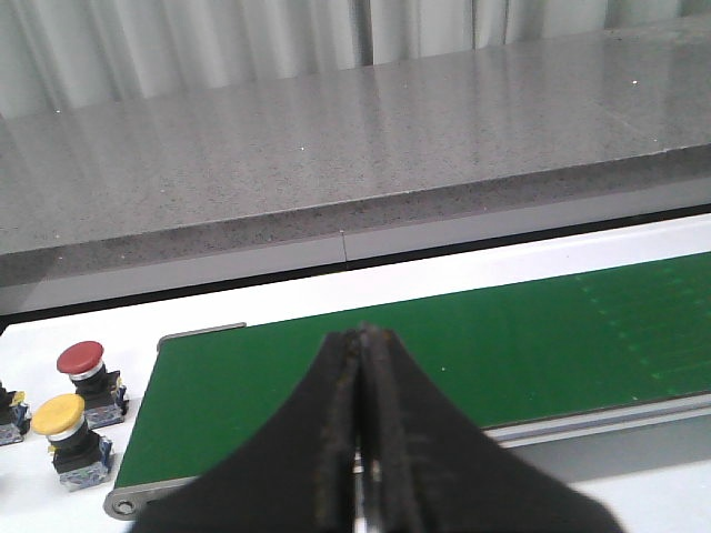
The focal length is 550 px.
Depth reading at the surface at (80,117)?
107.0 cm

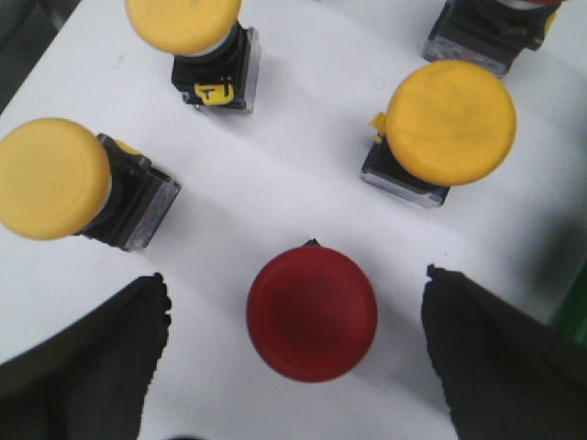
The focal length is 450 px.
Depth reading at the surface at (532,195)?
20.4 cm

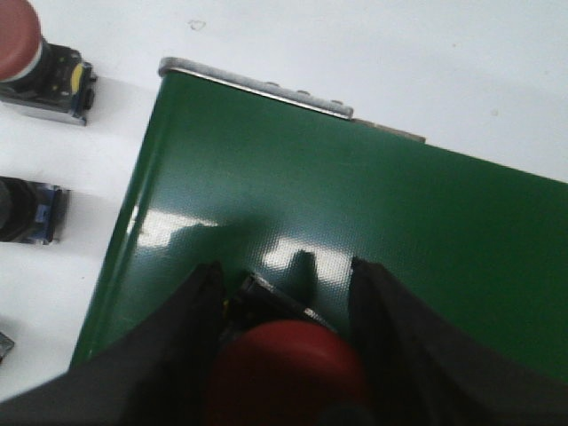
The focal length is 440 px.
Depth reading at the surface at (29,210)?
19.4 cm

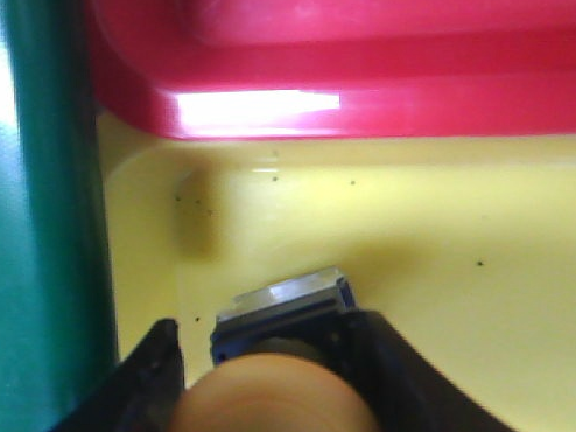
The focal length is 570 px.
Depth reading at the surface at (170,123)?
13.7 cm

